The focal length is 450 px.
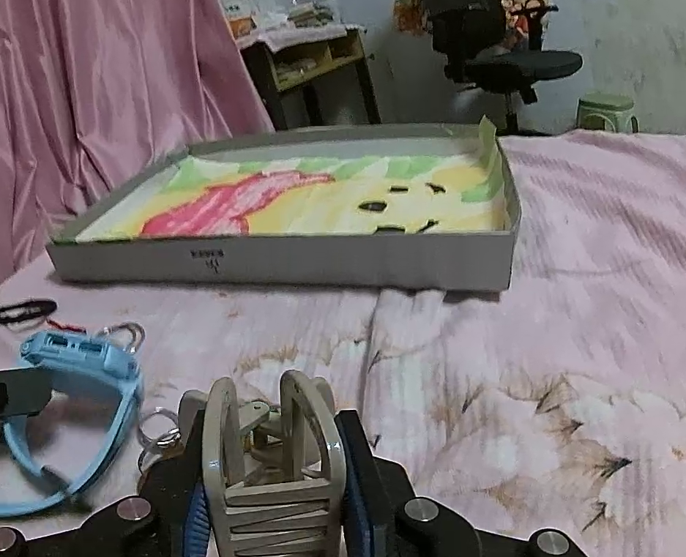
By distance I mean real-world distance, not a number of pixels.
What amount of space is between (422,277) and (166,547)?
198mm

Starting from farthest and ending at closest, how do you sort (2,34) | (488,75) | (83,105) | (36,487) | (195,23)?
(488,75) > (195,23) > (83,105) > (2,34) > (36,487)

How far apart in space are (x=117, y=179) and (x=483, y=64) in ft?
4.145

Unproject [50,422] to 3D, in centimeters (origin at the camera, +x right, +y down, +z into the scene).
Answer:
(-13.3, 6.6, 16.7)

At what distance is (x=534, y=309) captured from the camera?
225 mm

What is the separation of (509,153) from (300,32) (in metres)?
0.923

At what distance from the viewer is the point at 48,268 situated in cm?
34.3

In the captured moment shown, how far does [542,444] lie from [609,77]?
2.124 m

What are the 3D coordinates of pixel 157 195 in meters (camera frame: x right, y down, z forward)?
(-0.193, -0.091, 0.441)

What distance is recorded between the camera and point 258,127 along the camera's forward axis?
100.7cm

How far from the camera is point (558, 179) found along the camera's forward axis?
1.141 ft

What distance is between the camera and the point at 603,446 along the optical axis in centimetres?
13.1

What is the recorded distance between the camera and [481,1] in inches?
59.16

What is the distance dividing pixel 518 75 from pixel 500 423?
5.038 ft

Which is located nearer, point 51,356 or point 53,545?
point 53,545

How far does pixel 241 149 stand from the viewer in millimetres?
483

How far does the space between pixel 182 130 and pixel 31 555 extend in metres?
1.030

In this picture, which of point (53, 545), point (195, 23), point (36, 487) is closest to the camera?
point (53, 545)

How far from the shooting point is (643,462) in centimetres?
12.2

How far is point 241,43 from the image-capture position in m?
0.924

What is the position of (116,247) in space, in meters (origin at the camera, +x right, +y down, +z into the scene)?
(-0.152, -0.023, 0.276)

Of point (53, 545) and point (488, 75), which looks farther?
point (488, 75)
